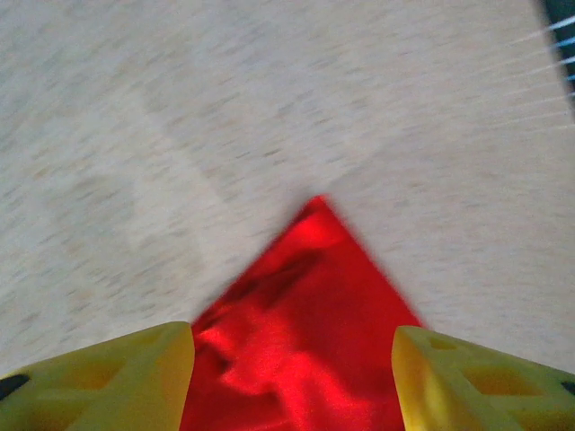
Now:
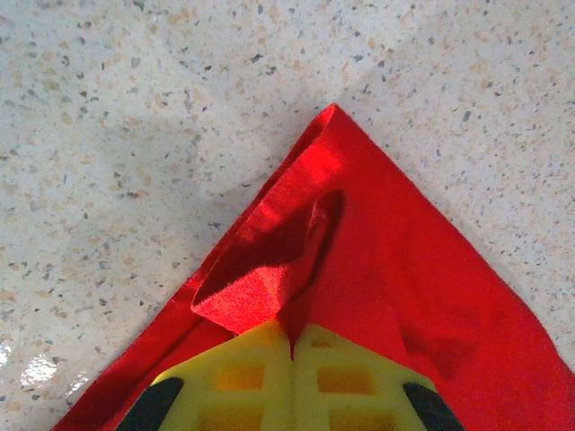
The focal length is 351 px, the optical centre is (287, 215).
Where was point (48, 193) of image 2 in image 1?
[128, 224]
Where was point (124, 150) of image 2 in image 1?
[183, 201]
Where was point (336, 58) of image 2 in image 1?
[322, 158]
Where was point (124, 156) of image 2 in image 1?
[182, 205]
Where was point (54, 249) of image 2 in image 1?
[123, 263]
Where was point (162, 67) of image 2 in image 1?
[215, 151]
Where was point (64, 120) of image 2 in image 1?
[149, 177]
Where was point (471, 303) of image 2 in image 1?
hidden
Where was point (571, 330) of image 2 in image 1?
hidden
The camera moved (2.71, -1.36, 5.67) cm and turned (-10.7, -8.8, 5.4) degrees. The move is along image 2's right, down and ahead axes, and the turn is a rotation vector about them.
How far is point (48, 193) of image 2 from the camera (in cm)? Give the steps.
Same point in image 1: (128, 224)
Lens distortion: small
Corrected for the turn = (128, 224) rotated by (10.7, 8.8, -5.4) degrees = (187, 171)
Parallax in x = 187 - 48 = 139 px
Pixels from centre = 187 - 287 = -100 px
Depth = (focal length * move right - pixels from centre * move ahead) / parallax = (351 * 2.71 - (-100) * 5.67) / 139 = (951.21 - (-567)) / 139 = 1518.21 / 139 = 10.9 cm
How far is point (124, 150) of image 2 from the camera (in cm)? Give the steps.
Same point in image 1: (183, 201)
Lens distortion: small
Corrected for the turn = (183, 201) rotated by (10.7, 8.8, -5.4) degrees = (234, 143)
Parallax in x = 234 - 124 = 110 px
Pixels from centre = 234 - 287 = -53 px
Depth = (focal length * move right - pixels from centre * move ahead) / parallax = (351 * 2.71 - (-53) * 5.67) / 110 = (951.21 - (-300.51)) / 110 = 1251.72 / 110 = 11.4 cm
